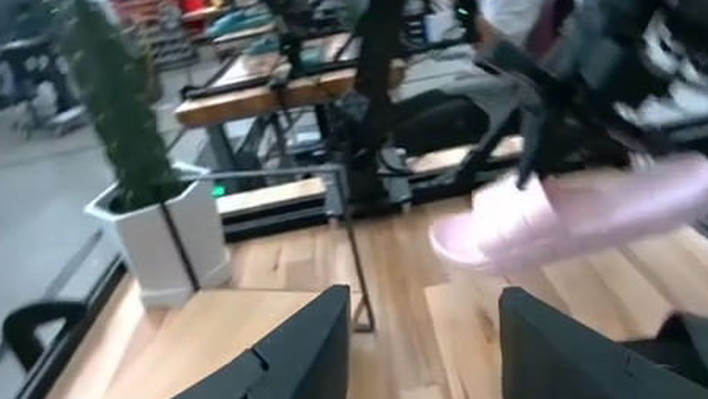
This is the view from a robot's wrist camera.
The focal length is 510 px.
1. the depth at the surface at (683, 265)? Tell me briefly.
The depth of the surface at (683, 265) is 20.1 inches.
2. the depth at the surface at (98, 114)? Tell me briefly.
The depth of the surface at (98, 114) is 22.9 inches.
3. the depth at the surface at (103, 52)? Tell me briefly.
The depth of the surface at (103, 52) is 22.1 inches.
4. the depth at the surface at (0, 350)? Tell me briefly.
The depth of the surface at (0, 350) is 89.5 inches.
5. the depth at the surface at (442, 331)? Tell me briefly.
The depth of the surface at (442, 331) is 19.9 inches.
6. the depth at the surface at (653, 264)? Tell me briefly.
The depth of the surface at (653, 264) is 20.6 inches.
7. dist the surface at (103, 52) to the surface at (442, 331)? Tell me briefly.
The real-world distance between the surface at (103, 52) and the surface at (442, 331) is approximately 18.1 inches.
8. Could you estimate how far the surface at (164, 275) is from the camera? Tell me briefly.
Seen from the camera, the surface at (164, 275) lies at a depth of 24.7 inches.
